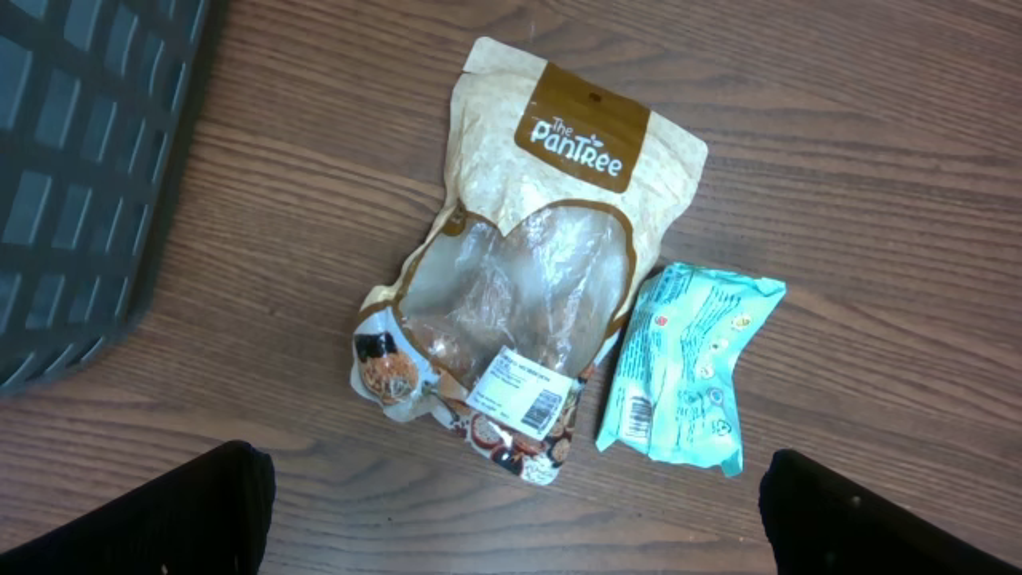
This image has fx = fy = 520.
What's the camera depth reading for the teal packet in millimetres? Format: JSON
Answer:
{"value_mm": 285}
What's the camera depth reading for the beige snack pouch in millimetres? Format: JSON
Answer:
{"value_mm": 274}
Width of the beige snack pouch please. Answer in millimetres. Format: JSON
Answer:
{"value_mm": 120}
